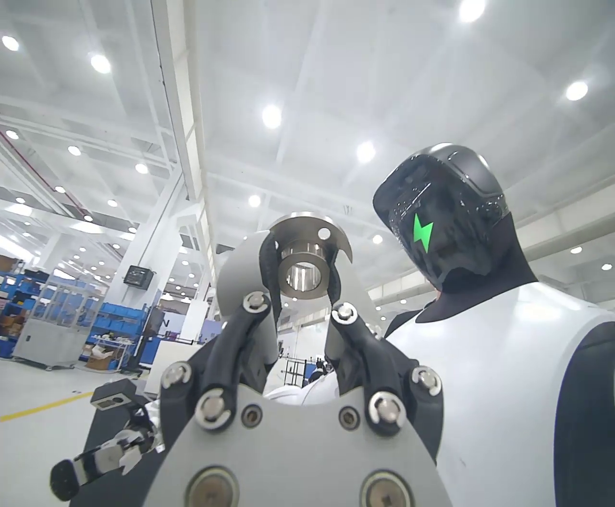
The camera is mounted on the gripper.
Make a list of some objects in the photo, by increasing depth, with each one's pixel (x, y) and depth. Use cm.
- black white humanoid robot: [524, 365]; 18.7 cm
- metal utility cart: [55, 333]; 427.6 cm
- cardboard box: [103, 364]; 544.4 cm
- blue storage bin: [101, 322]; 563.8 cm
- blue storage bin: [115, 325]; 583.7 cm
- blue storage bin: [129, 328]; 599.2 cm

